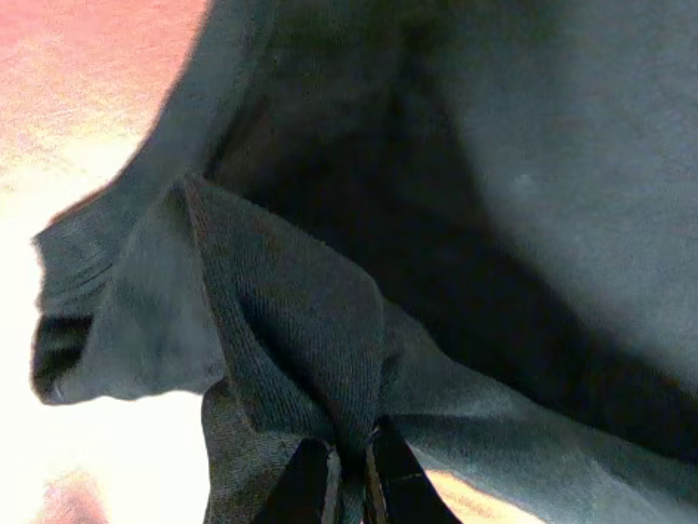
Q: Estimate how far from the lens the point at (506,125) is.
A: It's 0.175 metres away.
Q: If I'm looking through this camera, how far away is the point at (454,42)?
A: About 0.165 metres from the camera.
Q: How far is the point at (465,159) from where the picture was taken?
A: Approximately 0.176 metres.
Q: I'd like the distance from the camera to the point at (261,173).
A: 0.166 metres, roughly.
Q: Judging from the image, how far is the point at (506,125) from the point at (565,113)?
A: My estimate is 0.024 metres.
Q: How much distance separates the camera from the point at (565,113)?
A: Estimated at 0.178 metres.
